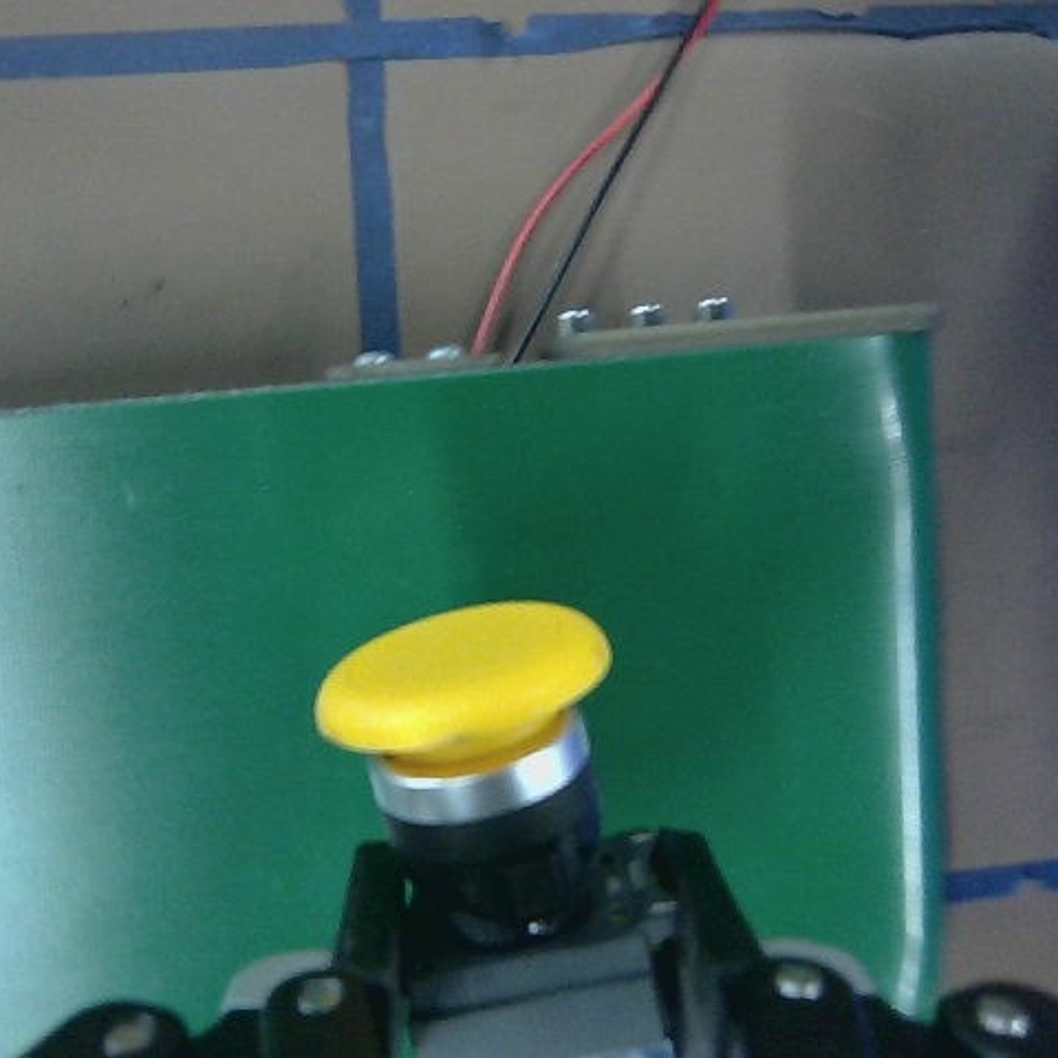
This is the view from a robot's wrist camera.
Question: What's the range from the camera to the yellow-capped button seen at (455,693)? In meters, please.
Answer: About 0.137m

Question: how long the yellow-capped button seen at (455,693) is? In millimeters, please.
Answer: About 42mm

